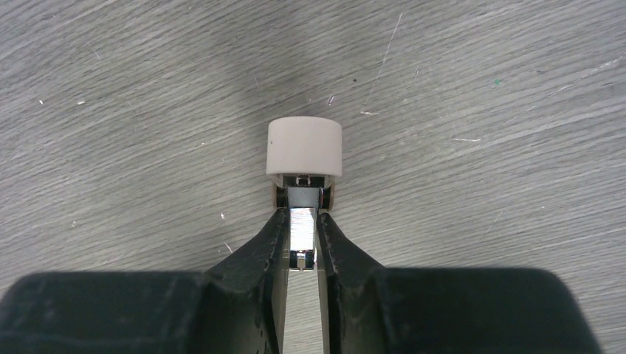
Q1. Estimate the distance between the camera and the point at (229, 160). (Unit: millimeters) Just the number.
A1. 164

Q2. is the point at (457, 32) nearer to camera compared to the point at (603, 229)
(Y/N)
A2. Y

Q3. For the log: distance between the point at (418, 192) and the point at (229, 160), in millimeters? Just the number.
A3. 98

